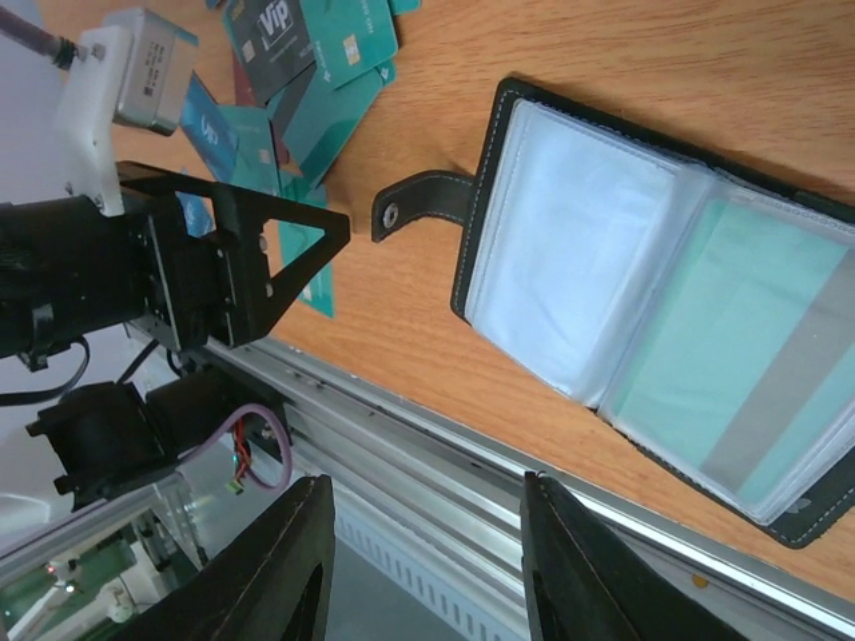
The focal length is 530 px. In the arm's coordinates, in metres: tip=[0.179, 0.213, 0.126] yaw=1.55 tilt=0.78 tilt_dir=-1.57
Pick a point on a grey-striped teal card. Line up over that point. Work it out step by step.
Grey-striped teal card: pixel (748, 362)
Spot straight below the gripper: (671, 315)
Error right in the picture ≈ 0.024 m
Error up in the picture ≈ -0.007 m
Picture right, in the arm's axes = (cos(yaw), sin(yaw)) = (cos(1.55), sin(1.55)) = (0.021, 1.000)
Picture up, in the arm's axes = (-sin(yaw), cos(yaw)) = (-1.000, 0.021)
Move = error right × picture right + error up × picture up = 0.024 × (0.021, 1.000) + (-0.007) × (-1.000, 0.021) = (0.008, 0.024) m
New position = tip + move = (0.179, 0.213) + (0.008, 0.024) = (0.187, 0.237) m
Distance to move = √(0.008² + 0.024²) = 0.025 m
Lined up already (within 0.02 m)? 0.025 ≥ 0.02, so no
